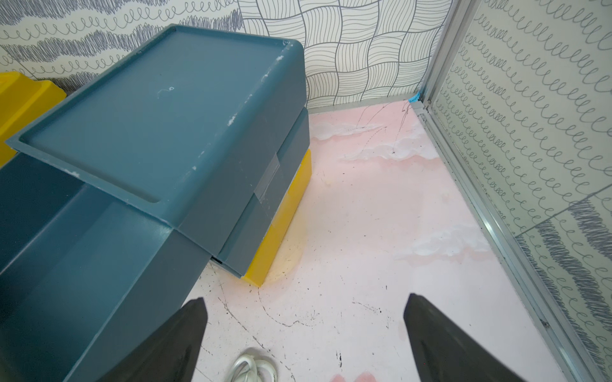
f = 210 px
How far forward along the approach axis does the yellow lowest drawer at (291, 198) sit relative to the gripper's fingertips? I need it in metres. 0.219
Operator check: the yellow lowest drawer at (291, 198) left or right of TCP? left
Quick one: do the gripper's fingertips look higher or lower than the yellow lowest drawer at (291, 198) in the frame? lower
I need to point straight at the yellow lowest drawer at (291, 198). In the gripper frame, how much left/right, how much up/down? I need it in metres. 0.021 left and 0.071 down
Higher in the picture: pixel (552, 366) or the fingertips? the fingertips
